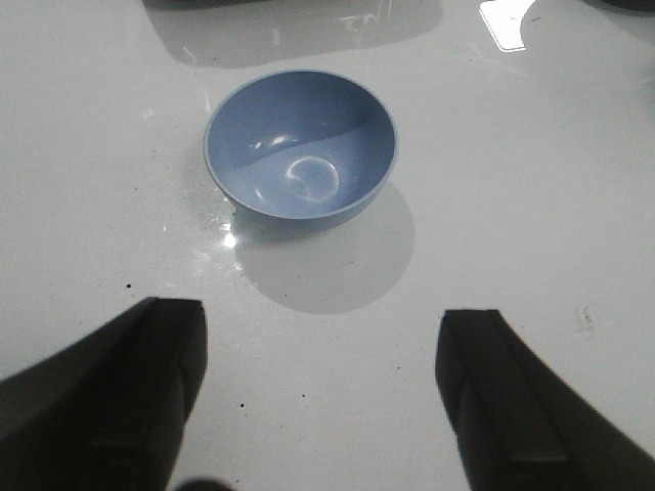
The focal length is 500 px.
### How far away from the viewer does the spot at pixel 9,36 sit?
19.5 inches

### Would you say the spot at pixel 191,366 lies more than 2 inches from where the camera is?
yes

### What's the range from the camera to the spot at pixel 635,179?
15.7 inches

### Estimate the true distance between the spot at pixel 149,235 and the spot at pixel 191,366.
11.6 inches

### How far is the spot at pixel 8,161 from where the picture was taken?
16.2 inches

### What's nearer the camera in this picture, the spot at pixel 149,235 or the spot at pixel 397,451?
the spot at pixel 397,451

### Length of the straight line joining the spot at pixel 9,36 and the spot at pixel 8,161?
6.5 inches

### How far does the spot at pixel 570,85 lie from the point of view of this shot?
18.0 inches

